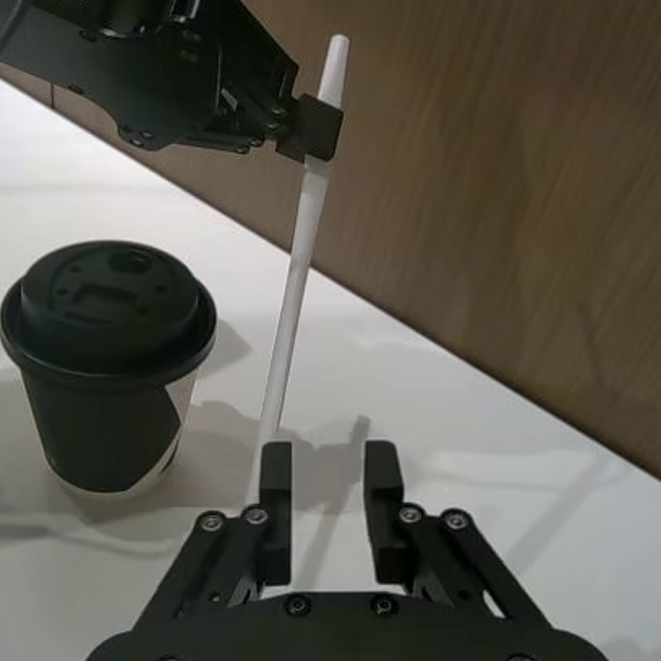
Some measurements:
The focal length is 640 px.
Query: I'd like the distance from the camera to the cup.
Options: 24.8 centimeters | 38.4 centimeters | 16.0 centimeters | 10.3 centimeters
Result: 24.8 centimeters
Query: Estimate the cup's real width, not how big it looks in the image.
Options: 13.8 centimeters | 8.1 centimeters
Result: 8.1 centimeters
